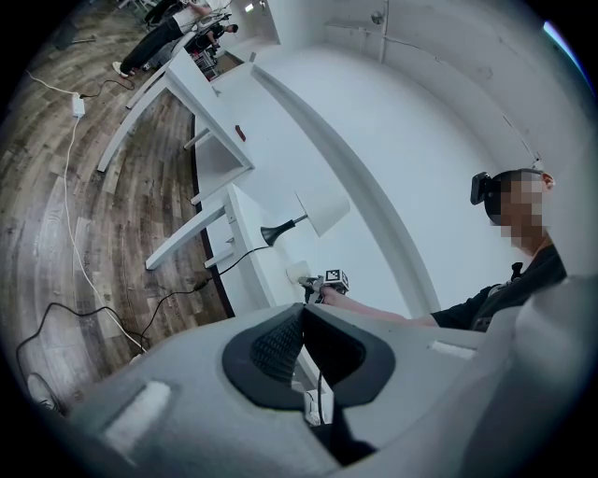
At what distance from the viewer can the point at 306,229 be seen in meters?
1.009

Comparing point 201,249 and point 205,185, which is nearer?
point 201,249

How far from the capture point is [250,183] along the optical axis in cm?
115.9

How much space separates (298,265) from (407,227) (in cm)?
70.1

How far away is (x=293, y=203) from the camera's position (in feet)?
3.476

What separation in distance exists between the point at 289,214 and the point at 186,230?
0.686 metres

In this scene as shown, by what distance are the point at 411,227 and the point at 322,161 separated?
0.817 metres

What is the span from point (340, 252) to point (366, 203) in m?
0.413

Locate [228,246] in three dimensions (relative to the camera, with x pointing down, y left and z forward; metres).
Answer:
(0.103, 0.567, 1.063)

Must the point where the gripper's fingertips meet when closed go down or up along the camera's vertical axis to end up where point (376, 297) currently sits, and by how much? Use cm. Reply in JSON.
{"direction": "down", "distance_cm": 37.2}

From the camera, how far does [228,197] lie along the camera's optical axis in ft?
1.604

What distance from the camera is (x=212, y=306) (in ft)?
2.929

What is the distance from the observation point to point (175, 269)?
2.469 feet

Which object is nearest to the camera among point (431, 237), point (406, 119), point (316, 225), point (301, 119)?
point (316, 225)

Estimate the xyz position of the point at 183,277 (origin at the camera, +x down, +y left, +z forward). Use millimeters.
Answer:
(299, 789, 787)

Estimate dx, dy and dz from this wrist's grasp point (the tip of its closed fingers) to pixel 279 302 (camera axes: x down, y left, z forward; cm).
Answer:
(15.0, 6.5, 28.1)

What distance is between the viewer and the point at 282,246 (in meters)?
0.778

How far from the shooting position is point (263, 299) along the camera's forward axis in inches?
15.23

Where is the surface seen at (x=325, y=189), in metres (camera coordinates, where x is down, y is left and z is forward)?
(-0.165, -0.098, 0.511)

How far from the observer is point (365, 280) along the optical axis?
872 mm

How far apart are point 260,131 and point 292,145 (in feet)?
1.495

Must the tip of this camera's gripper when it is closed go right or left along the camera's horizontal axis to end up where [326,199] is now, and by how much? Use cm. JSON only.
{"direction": "right", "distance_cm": 9.1}

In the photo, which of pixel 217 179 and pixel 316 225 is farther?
pixel 217 179

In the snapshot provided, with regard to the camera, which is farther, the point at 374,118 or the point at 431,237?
the point at 374,118

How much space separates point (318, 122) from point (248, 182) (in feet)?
2.755

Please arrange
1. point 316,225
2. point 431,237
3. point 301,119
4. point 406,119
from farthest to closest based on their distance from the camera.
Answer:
point 301,119, point 406,119, point 431,237, point 316,225

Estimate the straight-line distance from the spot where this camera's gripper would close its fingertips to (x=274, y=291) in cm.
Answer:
32.2
